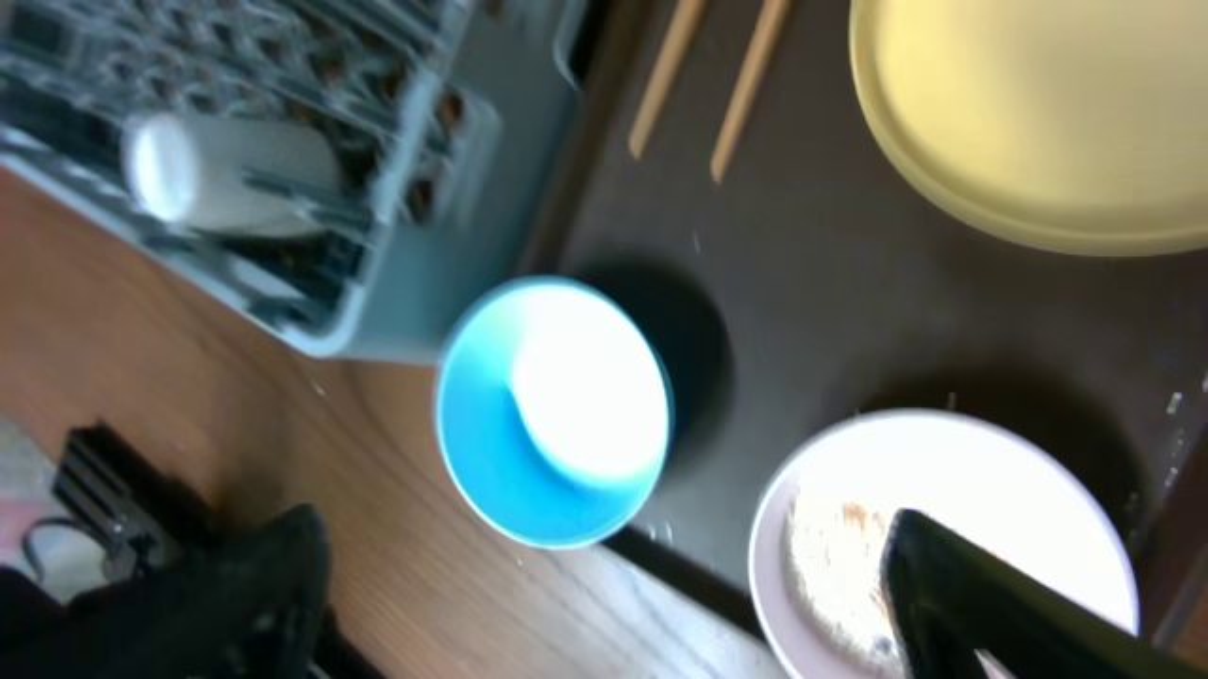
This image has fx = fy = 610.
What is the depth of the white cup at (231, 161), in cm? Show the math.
Real span ~ 6.1 cm
Opposite edges: (225, 232), (235, 119)
Span in pixels = sqrt((235 - 225)**2 + (232 - 119)**2) = 113 px
Distance from the camera = focal length * real span / span in pixels = 610 * 6.1 / 113 = 32.9 cm
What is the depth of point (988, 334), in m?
0.247
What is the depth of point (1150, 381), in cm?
22.6
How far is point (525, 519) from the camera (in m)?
0.293
